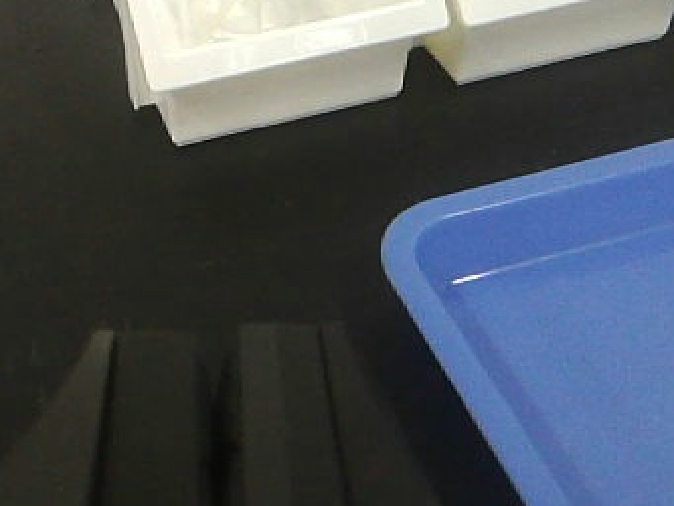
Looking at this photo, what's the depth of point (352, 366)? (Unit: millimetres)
The depth is 106 millimetres.

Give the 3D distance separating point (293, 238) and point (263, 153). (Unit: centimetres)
Straight line: 6.5 centimetres.

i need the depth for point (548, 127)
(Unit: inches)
About 20.3 inches.

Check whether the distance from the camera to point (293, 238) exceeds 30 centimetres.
yes

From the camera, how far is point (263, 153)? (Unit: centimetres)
I'd estimate 50.0 centimetres.

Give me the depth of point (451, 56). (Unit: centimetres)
Its depth is about 53.4 centimetres.

